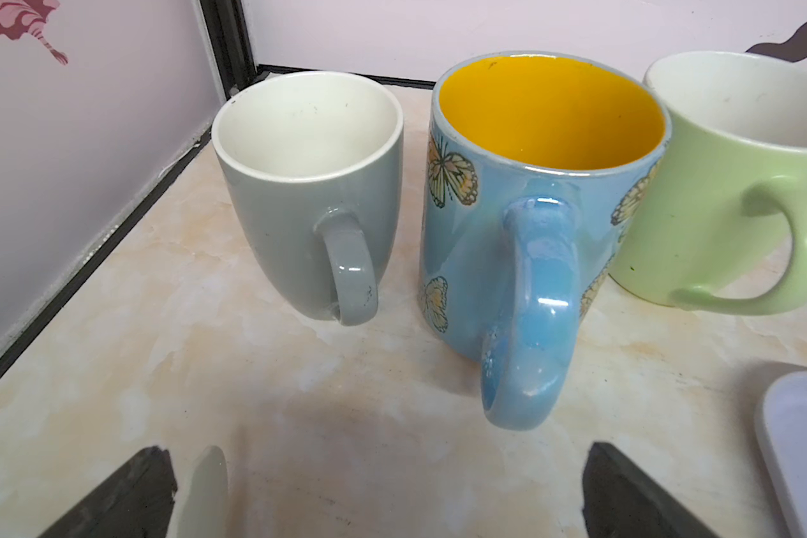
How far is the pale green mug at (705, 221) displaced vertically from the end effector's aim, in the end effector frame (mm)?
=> Up: 10mm.
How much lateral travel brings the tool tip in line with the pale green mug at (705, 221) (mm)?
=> Right: 141mm.
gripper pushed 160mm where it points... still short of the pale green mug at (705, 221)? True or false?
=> False.
